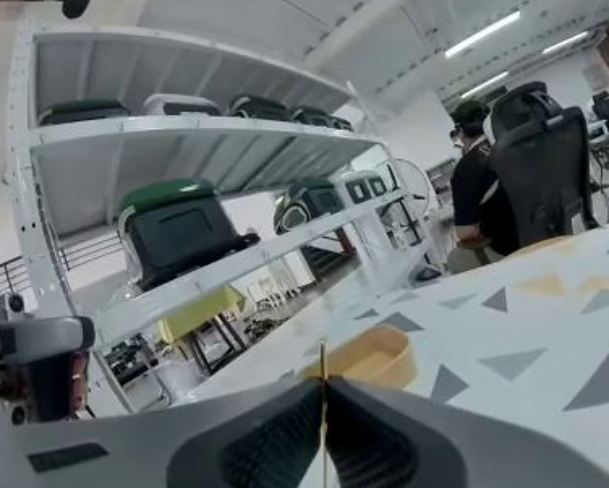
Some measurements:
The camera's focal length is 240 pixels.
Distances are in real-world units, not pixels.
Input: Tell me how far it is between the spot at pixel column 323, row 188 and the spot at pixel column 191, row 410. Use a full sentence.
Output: A straight line from the spot at pixel column 323, row 188 to the spot at pixel column 191, row 410 would be 1189 millimetres long.
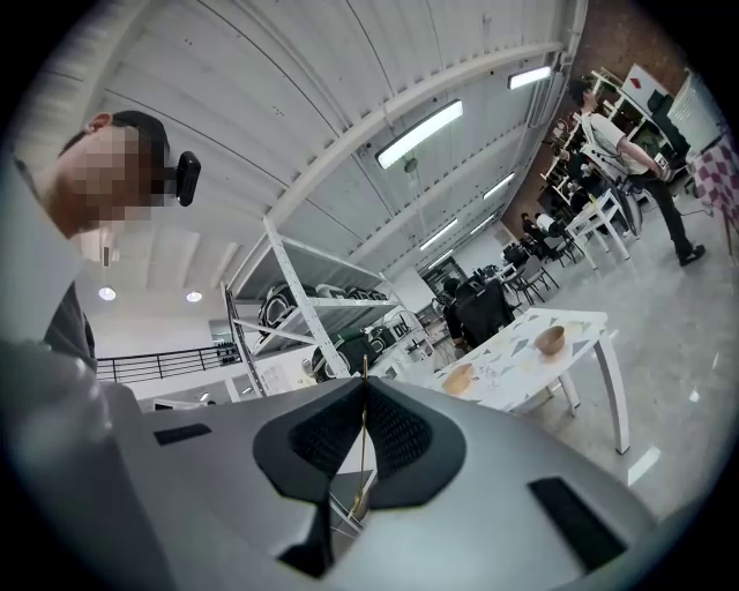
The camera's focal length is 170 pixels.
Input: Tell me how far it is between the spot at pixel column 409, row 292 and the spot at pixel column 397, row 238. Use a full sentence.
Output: A straight line from the spot at pixel column 409, row 292 to the spot at pixel column 397, row 238 would be 1932 millimetres long.
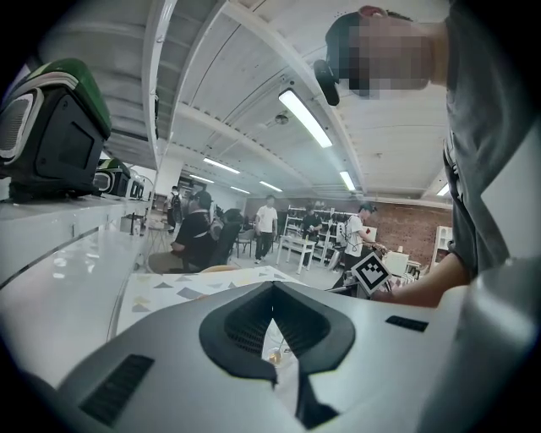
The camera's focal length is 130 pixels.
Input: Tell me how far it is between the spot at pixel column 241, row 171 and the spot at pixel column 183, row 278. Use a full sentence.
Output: A straight line from the spot at pixel column 241, row 171 to the spot at pixel column 183, row 278 would be 4939 millimetres long.
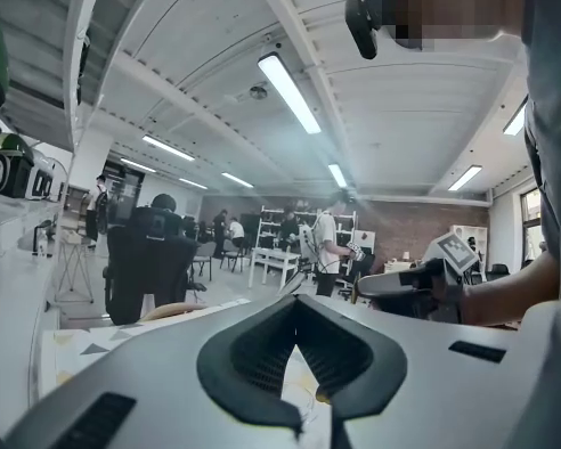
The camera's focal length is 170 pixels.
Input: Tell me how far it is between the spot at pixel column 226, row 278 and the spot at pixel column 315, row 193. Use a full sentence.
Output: A straight line from the spot at pixel column 226, row 278 to the spot at pixel column 315, row 193 would be 3130 millimetres long.
